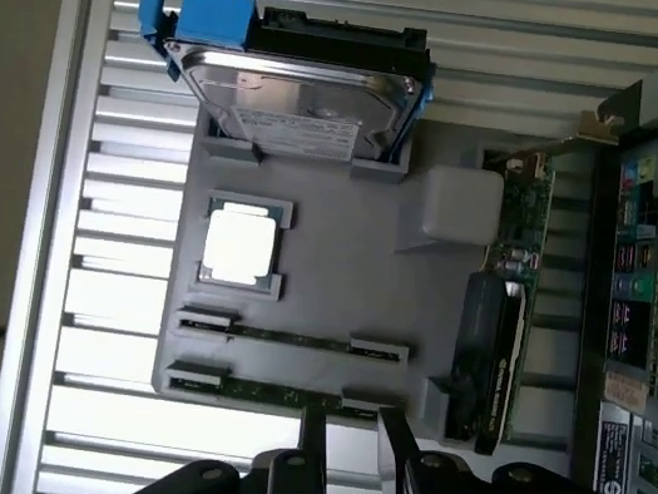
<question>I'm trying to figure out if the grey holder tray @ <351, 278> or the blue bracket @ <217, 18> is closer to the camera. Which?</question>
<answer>The blue bracket</answer>
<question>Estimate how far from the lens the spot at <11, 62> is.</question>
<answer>115.8 centimeters</answer>
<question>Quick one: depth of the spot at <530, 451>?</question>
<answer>32.9 centimeters</answer>
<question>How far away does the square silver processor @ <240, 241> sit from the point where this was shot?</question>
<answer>31.0 centimeters</answer>
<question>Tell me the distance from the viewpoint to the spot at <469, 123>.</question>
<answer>33.7 centimeters</answer>
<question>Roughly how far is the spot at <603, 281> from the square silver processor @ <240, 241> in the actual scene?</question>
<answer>23.3 centimeters</answer>
